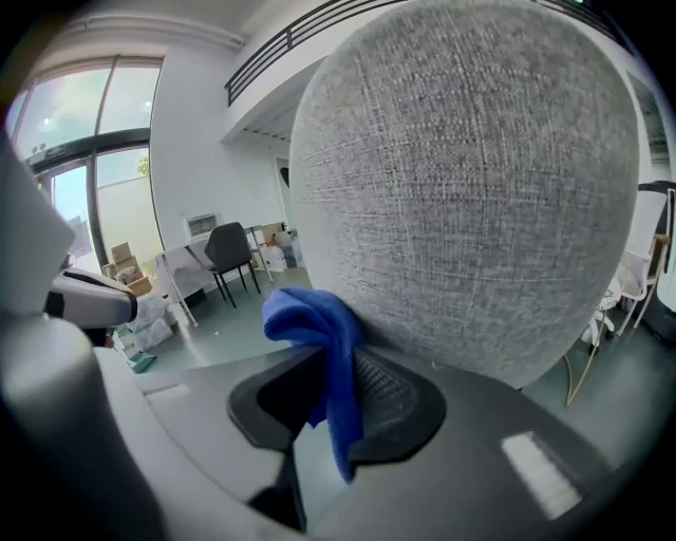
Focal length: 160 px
Question: Please tell me whether the surface at <214, 288> or the blue cloth is farther from the camera.
Answer: The surface at <214, 288>.

